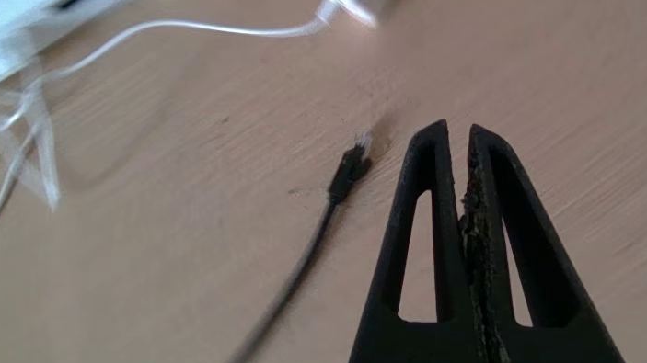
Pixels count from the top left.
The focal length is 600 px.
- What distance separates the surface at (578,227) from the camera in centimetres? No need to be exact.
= 31
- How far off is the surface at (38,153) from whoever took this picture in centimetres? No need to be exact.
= 45
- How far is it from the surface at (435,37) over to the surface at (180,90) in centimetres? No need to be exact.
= 18
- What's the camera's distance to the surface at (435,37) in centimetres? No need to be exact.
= 39
